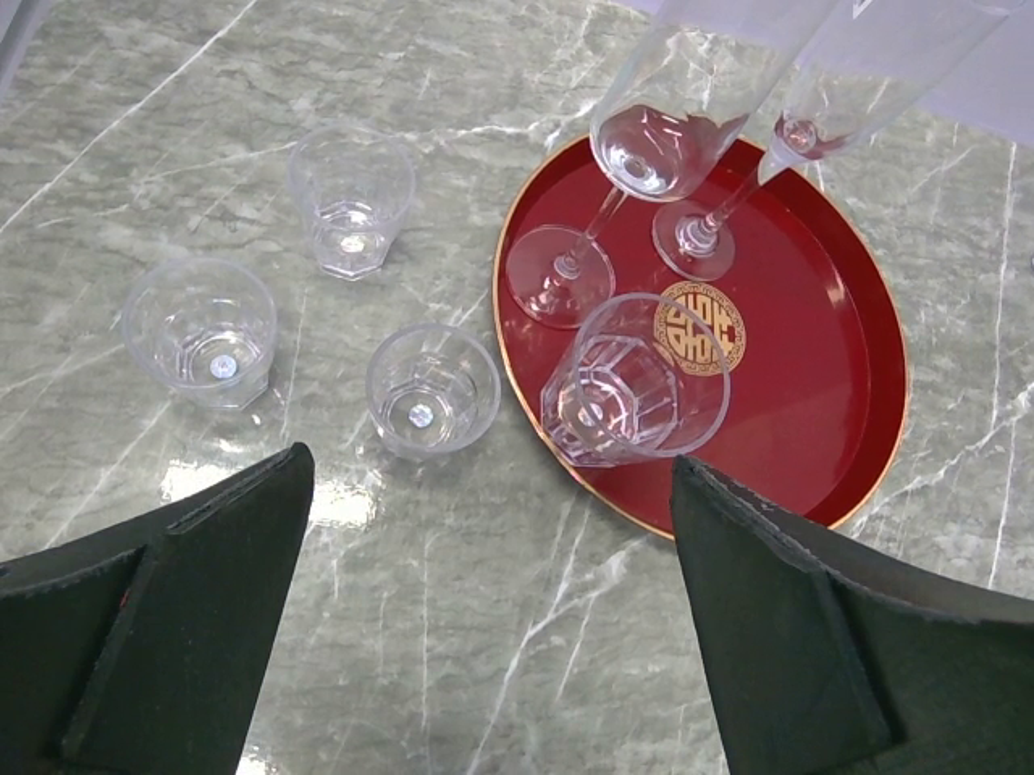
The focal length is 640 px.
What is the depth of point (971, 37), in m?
0.263
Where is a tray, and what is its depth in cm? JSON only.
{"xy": [802, 310], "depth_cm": 46.2}
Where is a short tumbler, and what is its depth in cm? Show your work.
Pixel: (199, 315)
Edges: (123, 333), (275, 333)
Apparent size = 275 - 123 = 152 px
Physical size: about 7.7 cm
Distance = focal length * physical size / apparent size = 640 * 7.7 / 152 = 32.4 cm
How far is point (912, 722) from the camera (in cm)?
6.0
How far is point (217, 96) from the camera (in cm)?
39.1
